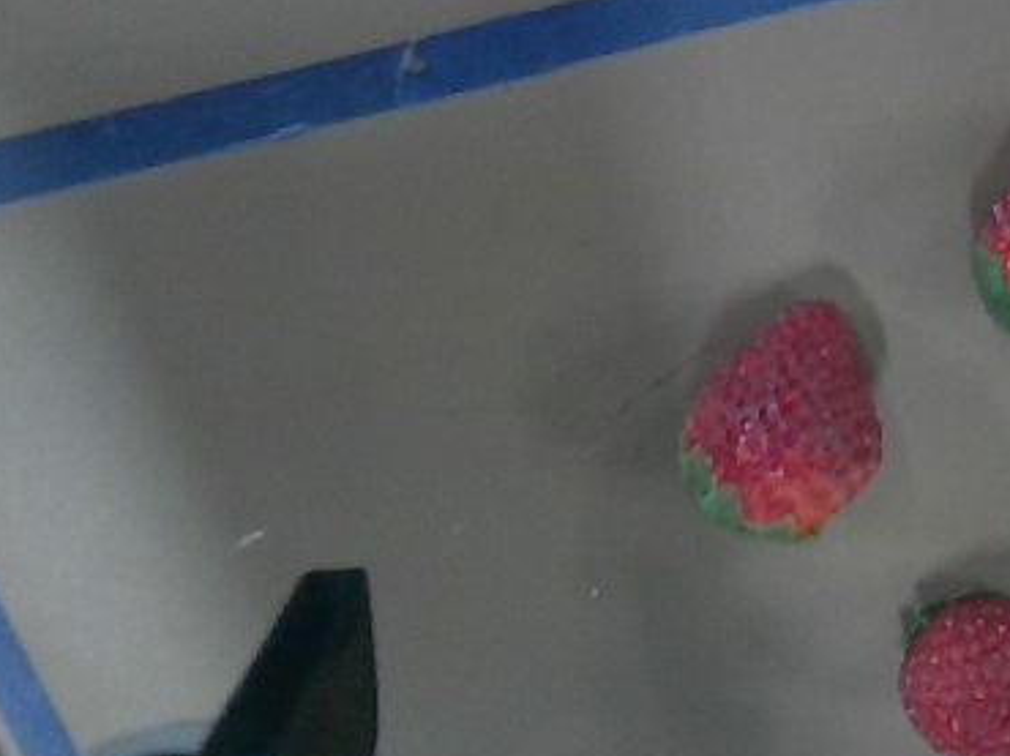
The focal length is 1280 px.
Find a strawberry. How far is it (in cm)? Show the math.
Position in the image: (782, 438)
Edge pixels: (705, 514), (861, 358)
Span in the image = √((861 − 705)² + (514 − 358)²) = 221 px
Physical span ≈ 3.6 cm
Distance = focal length × physical span / span in the image = 1280 × 3.6 / 221 = 20.9 cm
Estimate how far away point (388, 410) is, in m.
0.22
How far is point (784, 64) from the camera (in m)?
0.20
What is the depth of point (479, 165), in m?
0.20
